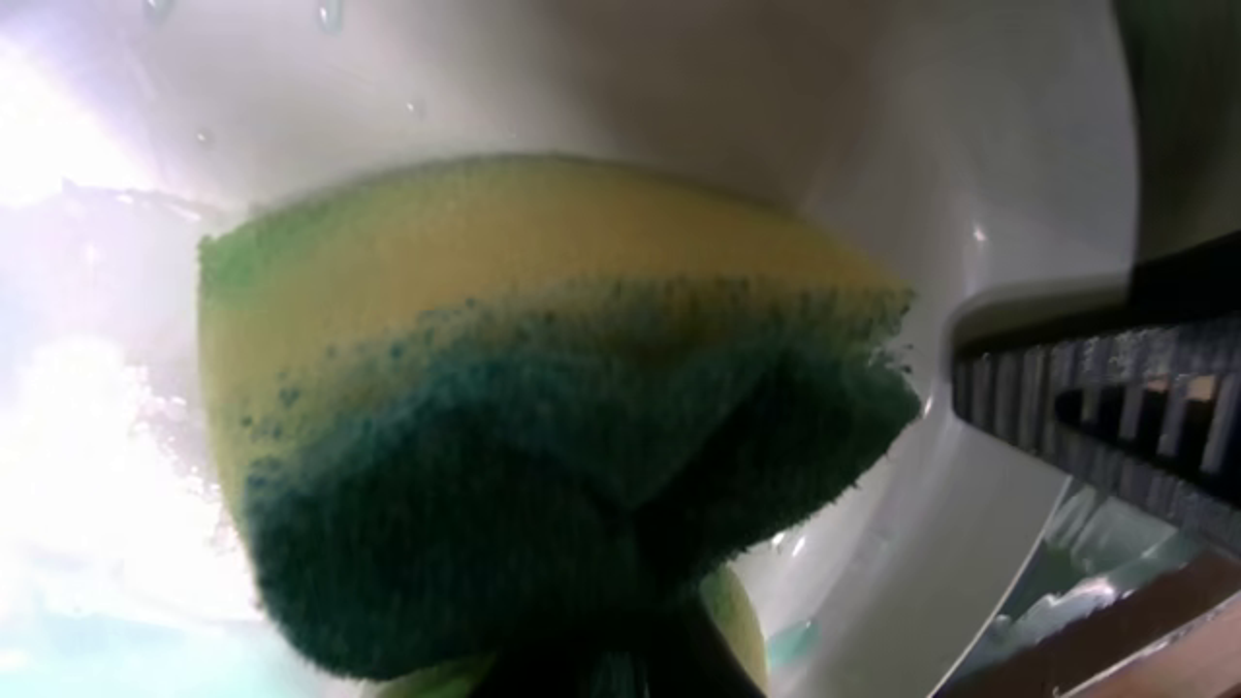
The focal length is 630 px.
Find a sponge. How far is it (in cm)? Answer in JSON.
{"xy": [553, 380], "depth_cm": 8.2}
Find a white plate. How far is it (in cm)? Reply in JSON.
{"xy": [916, 117], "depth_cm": 9.9}
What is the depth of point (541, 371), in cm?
8.1
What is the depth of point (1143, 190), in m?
0.118
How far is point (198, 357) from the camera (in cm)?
7.5
